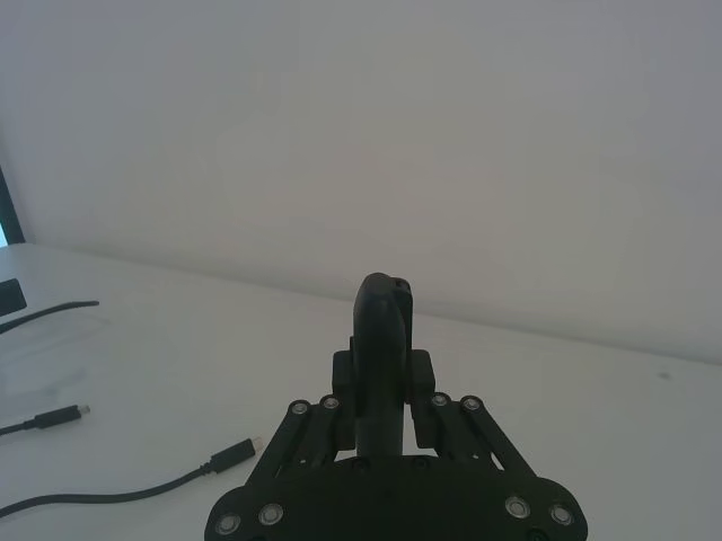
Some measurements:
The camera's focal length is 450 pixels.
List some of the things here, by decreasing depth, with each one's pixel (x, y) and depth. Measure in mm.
1. black USB cable: [44, 420]; 330 mm
2. black USB cable: [245, 450]; 296 mm

